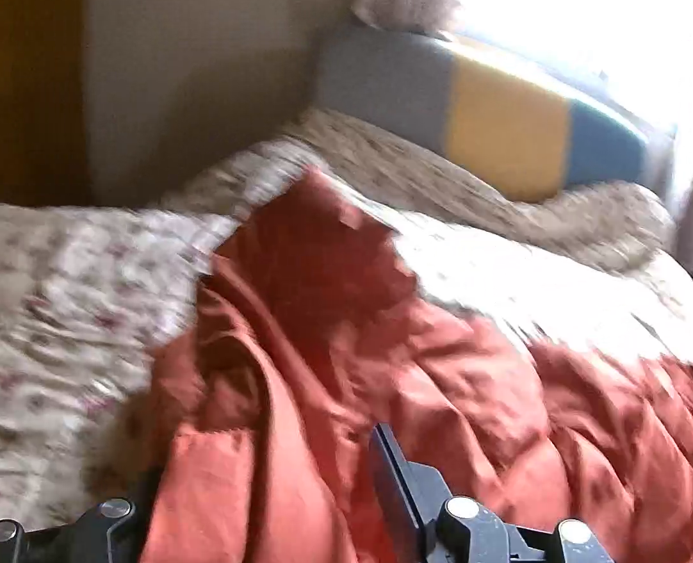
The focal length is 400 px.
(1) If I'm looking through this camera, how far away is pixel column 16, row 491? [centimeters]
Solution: 16.0 cm.
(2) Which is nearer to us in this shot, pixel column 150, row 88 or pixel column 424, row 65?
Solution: Pixel column 424, row 65.
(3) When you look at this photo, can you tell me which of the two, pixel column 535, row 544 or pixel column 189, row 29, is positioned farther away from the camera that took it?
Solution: Pixel column 189, row 29.
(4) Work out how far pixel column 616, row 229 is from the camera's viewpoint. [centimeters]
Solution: 105.8 cm.
